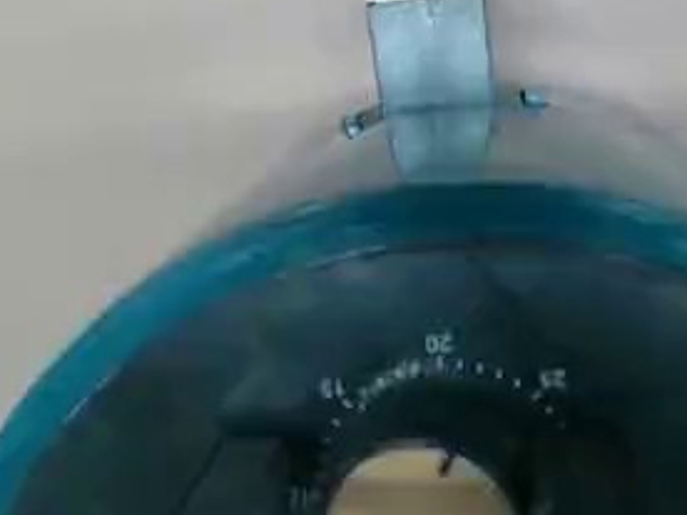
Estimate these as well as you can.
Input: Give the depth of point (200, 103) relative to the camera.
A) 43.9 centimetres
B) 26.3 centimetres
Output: A
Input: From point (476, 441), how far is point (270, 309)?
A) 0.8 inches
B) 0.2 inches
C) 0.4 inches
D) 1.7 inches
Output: D
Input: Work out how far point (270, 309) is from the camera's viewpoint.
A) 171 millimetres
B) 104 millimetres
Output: A
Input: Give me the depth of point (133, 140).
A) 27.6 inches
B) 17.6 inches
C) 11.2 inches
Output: B
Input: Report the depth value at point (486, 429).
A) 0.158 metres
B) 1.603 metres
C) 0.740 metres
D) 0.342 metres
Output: A
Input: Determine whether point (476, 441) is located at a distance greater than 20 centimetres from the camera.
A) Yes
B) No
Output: B
